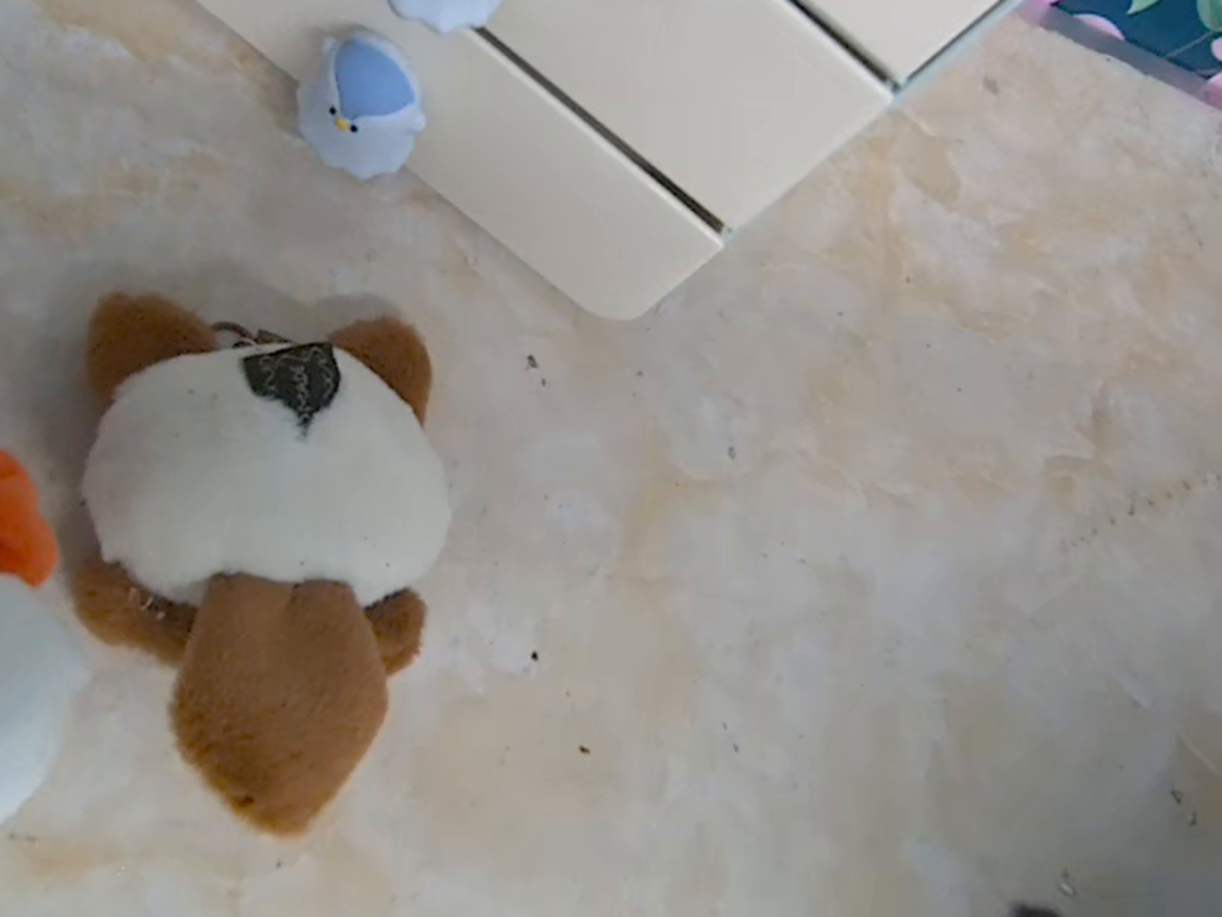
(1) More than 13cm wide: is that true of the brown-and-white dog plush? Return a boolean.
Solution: false
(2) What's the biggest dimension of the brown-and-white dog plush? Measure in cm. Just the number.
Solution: 8.7
